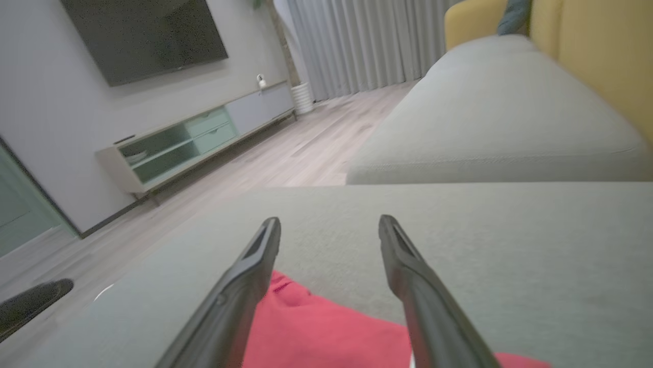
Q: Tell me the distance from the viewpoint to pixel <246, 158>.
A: Approximately 235 centimeters
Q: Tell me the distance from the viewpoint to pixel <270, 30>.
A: Approximately 309 centimeters
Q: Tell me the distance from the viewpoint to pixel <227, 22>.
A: Approximately 260 centimeters
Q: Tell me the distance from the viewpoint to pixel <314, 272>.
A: Approximately 27 centimeters
